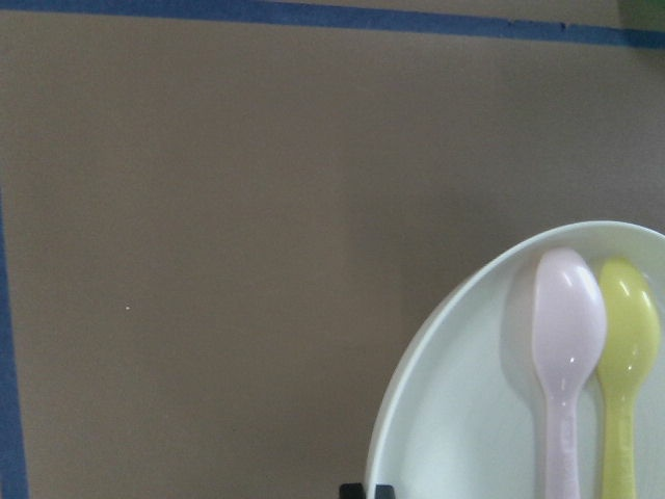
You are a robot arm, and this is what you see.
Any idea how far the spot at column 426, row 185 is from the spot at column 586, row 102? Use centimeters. 10.3cm
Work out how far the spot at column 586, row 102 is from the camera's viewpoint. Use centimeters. 25.7cm
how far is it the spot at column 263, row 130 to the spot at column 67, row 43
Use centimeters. 8.5cm
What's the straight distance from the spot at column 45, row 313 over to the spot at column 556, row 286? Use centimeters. 20.3cm
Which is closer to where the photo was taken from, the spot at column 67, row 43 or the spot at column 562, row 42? The spot at column 67, row 43
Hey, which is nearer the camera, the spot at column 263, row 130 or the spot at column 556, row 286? The spot at column 556, row 286
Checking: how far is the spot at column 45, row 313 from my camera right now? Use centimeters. 19.8cm
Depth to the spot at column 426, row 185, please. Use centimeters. 23.7cm
